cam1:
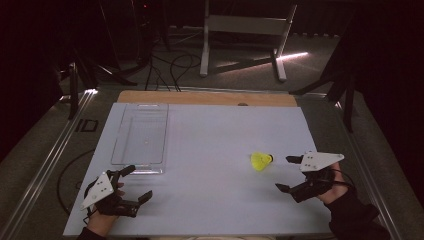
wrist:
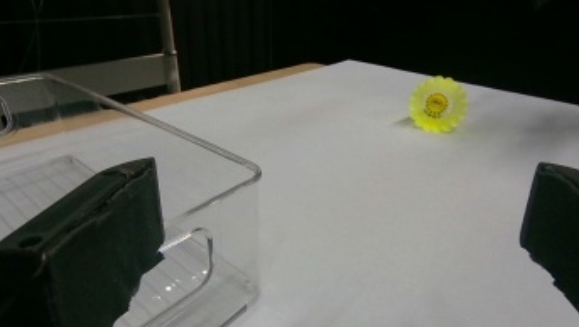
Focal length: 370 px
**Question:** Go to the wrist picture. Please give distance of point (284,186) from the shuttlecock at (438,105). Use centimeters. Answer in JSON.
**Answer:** {"answer_cm": 23.1}

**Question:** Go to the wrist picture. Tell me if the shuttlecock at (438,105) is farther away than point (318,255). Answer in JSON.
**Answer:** {"answer": true}

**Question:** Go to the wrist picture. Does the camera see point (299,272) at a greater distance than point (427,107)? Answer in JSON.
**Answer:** {"answer": false}

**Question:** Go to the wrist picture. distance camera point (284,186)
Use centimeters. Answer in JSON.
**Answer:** {"answer_cm": 30.7}

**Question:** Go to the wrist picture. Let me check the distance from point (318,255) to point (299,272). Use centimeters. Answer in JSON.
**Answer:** {"answer_cm": 2.0}

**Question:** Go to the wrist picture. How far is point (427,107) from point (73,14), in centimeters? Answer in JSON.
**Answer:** {"answer_cm": 203.0}

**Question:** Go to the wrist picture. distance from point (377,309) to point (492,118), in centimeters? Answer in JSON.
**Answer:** {"answer_cm": 36.6}

